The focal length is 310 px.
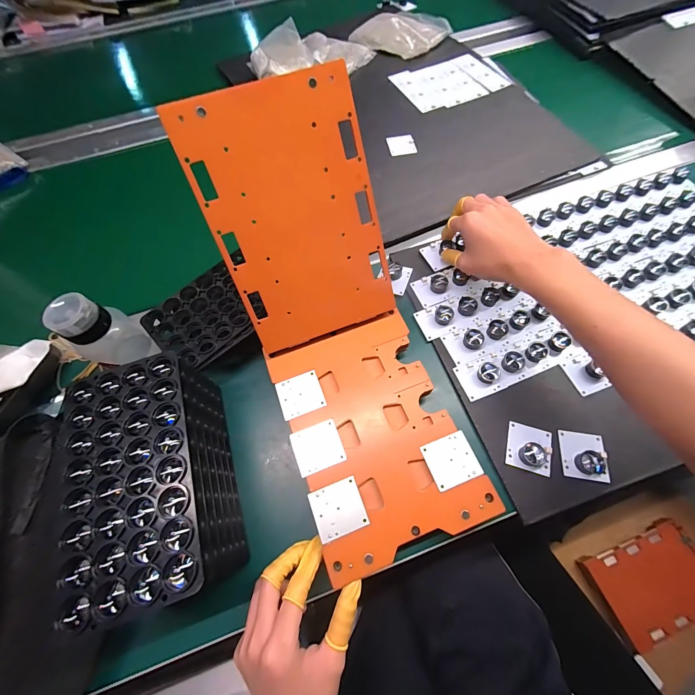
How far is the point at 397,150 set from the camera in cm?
53.0

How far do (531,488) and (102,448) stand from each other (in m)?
0.402

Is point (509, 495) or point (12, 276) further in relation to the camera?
point (12, 276)

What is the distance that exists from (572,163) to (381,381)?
1.590ft

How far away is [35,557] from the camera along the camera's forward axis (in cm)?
29.1

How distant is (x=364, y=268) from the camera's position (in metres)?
0.342

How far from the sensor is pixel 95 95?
1.008m

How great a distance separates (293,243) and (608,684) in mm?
1025

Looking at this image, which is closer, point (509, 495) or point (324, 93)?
point (324, 93)

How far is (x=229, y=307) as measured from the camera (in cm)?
37.1

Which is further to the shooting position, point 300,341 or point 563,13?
point 563,13

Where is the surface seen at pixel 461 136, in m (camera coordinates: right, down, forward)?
(0.197, -0.367, 0.540)

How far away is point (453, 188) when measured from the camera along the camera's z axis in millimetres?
501

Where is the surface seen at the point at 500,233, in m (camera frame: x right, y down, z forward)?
(0.165, -0.123, 0.336)

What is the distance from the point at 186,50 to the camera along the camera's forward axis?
152.6cm

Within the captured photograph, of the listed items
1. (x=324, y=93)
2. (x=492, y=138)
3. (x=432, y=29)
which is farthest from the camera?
(x=432, y=29)

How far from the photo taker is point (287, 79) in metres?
0.262

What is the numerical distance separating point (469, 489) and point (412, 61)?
0.813 metres

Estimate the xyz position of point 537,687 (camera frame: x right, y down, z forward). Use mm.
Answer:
(217, 387, 355)

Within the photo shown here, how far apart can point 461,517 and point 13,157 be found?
3.017 ft

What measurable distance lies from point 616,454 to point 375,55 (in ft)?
2.758

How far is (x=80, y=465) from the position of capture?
0.255m

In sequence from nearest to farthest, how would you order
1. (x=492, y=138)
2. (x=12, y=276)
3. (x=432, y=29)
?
(x=492, y=138), (x=12, y=276), (x=432, y=29)
